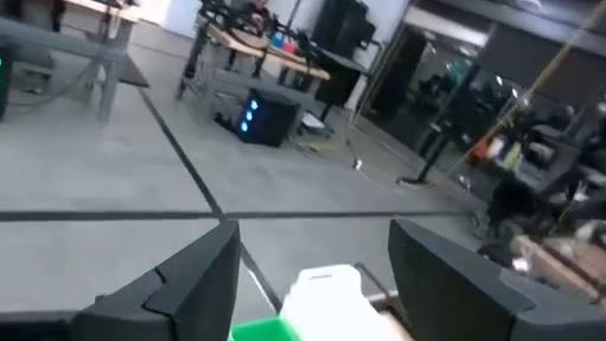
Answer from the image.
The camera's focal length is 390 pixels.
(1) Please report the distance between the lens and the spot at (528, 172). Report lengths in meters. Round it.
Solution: about 4.15m
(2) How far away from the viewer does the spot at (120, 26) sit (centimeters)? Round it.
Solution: about 256cm
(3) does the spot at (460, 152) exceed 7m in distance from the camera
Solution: no
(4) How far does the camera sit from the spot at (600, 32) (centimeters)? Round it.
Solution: about 411cm
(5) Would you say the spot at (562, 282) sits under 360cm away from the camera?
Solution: yes
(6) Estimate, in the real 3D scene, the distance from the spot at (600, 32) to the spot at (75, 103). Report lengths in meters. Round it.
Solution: about 5.02m
